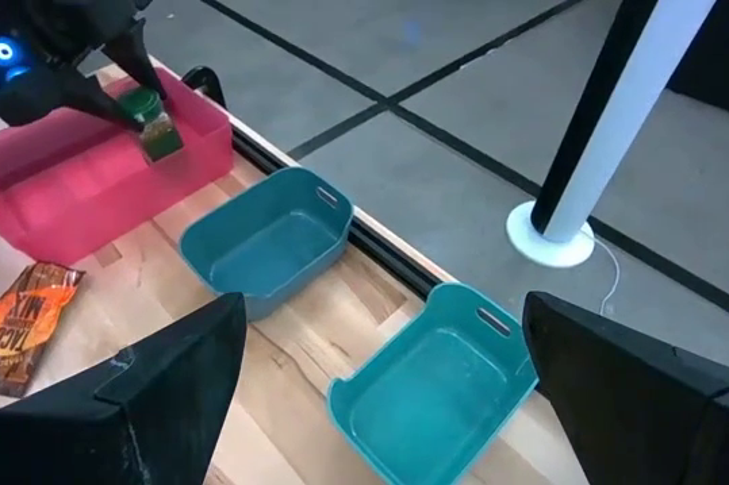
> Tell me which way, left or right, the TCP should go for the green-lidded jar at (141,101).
Left
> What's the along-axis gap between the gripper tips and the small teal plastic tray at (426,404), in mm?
195 millimetres
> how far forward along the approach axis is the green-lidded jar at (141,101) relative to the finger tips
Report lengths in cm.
38.1 centimetres
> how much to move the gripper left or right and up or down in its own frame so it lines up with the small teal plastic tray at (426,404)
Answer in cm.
Right by 4.9 centimetres / down by 19.6 centimetres
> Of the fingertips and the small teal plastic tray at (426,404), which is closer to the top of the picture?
The fingertips
